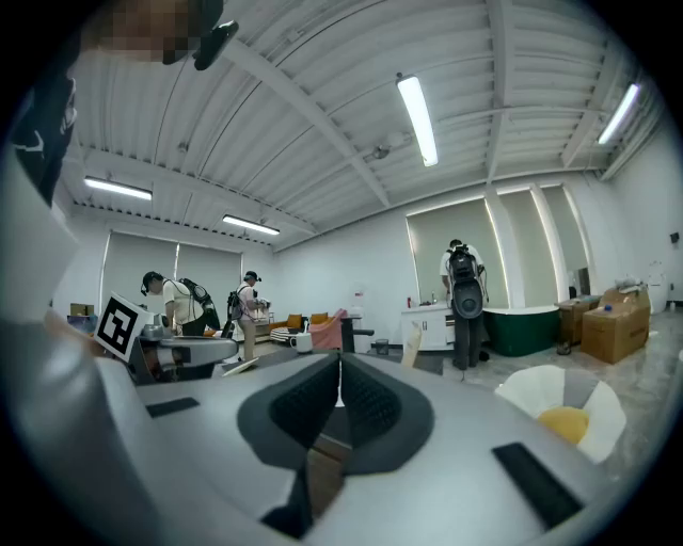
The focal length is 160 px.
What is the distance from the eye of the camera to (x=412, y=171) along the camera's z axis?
7.627ft

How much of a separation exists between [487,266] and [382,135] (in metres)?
2.68

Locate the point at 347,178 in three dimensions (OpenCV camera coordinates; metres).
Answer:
(0.073, -1.569, 2.470)

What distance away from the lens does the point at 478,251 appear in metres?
2.37

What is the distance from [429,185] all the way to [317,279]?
3.25m

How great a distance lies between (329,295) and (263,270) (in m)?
2.42

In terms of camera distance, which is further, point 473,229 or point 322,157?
point 473,229

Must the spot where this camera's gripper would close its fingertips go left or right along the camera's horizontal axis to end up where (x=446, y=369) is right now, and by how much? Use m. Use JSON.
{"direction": "right", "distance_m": 1.328}

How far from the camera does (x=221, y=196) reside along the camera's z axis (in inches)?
85.28

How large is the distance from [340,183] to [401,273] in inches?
78.76

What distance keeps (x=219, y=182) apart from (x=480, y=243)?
15.117 feet

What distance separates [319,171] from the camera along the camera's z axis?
223.6 centimetres

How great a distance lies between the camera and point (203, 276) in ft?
11.33

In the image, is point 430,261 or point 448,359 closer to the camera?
point 448,359

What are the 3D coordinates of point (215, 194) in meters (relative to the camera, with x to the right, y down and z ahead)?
(-2.093, -1.274, 2.075)

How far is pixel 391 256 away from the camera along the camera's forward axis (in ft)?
10.34

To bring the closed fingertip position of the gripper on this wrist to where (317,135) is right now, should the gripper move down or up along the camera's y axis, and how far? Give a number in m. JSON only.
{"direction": "up", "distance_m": 1.734}

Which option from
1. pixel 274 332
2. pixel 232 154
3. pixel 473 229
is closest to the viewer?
pixel 232 154

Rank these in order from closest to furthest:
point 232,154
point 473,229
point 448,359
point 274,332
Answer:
point 232,154
point 448,359
point 473,229
point 274,332

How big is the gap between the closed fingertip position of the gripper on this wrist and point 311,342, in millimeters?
849

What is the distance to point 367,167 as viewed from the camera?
7.107ft

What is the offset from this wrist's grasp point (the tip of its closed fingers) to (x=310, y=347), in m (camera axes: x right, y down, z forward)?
(-0.177, 0.366, 0.737)

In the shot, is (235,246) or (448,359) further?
(235,246)

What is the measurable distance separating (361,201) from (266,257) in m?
3.43

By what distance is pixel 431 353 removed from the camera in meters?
2.23

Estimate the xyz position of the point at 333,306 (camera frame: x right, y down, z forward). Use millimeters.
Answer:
(-222, 803, 3702)

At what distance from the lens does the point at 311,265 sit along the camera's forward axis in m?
4.19
